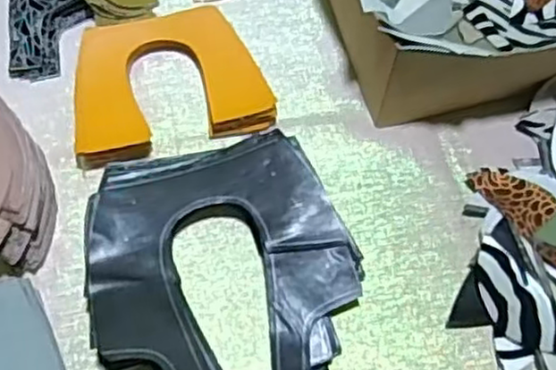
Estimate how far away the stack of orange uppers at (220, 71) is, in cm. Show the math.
Edges: (74, 142), (275, 96)
Actual size: about 17.6 cm
Apparent size = sqrt((275 - 74)^2 + (142 - 96)^2) = 206 px
Focal length: about 710 px
Depth = focal length * actual size / apparent size = 710 * 17.6 / 206 = 60.7 cm
